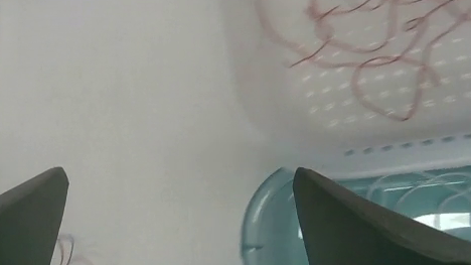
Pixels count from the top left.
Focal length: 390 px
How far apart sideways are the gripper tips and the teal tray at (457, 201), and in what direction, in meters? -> right: 0.255
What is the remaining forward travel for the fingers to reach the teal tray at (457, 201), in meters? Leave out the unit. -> 0.099
